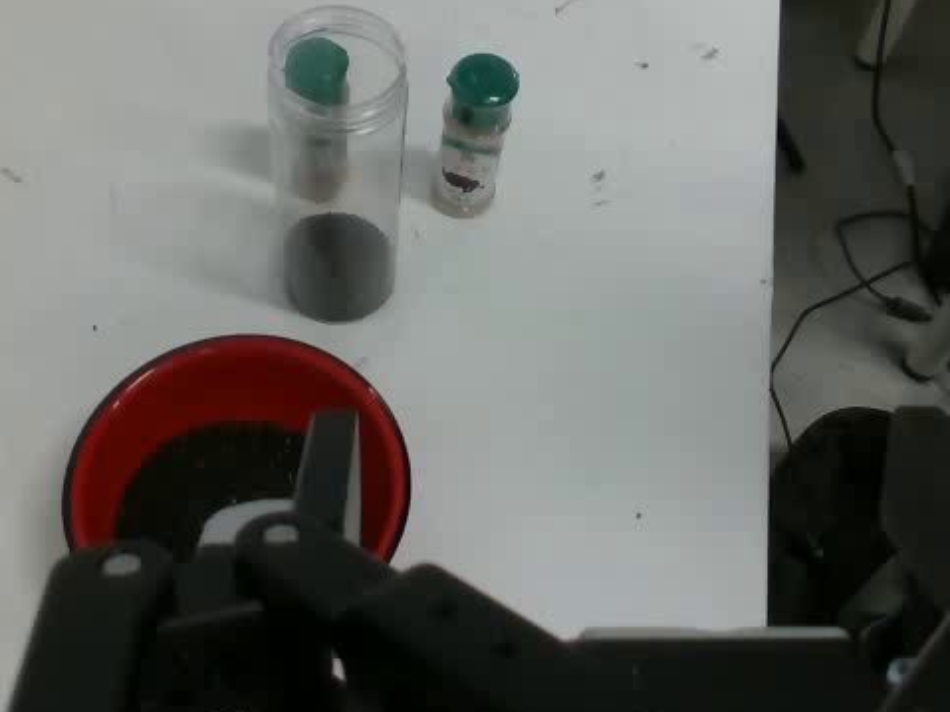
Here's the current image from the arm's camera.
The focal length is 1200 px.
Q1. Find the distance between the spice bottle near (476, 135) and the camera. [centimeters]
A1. 65 cm

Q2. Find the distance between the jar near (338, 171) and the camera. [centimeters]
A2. 55 cm

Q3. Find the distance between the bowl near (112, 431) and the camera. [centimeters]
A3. 57 cm

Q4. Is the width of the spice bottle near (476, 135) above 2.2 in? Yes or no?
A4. No

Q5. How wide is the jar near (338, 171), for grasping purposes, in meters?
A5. 0.06 m

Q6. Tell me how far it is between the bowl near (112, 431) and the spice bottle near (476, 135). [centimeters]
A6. 24 cm

